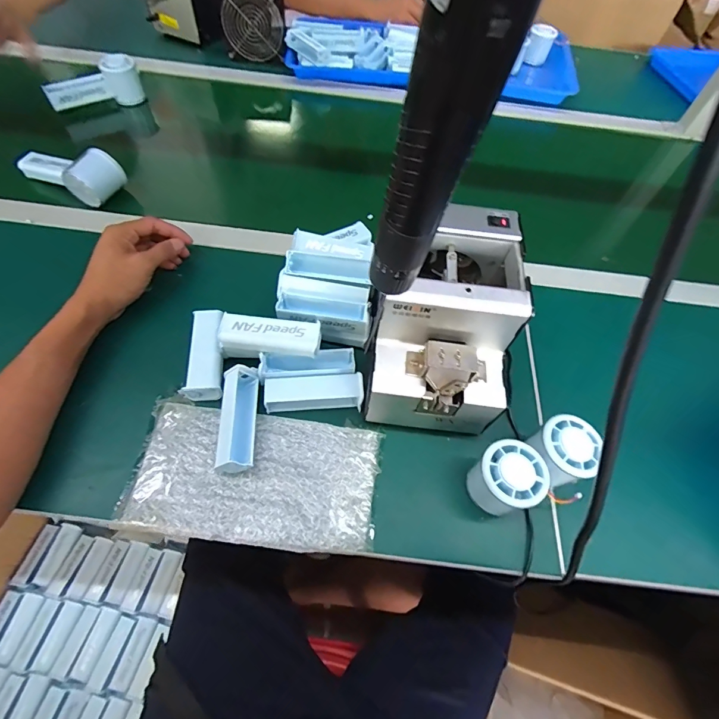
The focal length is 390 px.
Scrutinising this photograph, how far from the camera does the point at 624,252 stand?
37.92 inches

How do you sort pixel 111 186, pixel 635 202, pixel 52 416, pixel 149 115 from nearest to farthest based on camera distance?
1. pixel 52 416
2. pixel 111 186
3. pixel 149 115
4. pixel 635 202

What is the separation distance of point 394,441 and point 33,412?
1.131 ft

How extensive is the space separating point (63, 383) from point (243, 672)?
0.389 m

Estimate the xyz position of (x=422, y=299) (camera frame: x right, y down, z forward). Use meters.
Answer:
(0.052, -0.050, 0.318)

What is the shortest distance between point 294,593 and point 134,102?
982 mm

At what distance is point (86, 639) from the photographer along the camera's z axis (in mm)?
645

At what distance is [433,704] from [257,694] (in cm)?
20.9

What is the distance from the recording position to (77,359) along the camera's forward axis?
15.83 inches

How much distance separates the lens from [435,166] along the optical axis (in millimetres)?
182

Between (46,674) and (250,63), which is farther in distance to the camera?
(250,63)

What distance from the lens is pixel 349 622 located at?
876mm

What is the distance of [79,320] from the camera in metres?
0.396

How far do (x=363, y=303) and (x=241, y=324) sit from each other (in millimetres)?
130

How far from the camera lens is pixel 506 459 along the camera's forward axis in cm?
33.9

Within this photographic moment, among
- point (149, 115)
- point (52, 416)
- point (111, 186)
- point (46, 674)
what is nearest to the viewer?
point (52, 416)

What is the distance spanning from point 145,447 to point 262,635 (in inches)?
12.43

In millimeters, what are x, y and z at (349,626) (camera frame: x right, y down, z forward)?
(-23, 597, 864)

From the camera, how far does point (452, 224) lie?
0.362m

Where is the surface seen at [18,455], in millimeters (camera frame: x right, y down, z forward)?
(-304, 85, 345)

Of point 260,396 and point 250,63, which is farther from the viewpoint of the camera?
point 250,63

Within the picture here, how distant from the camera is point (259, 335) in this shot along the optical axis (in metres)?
0.397

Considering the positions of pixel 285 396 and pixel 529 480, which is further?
pixel 285 396
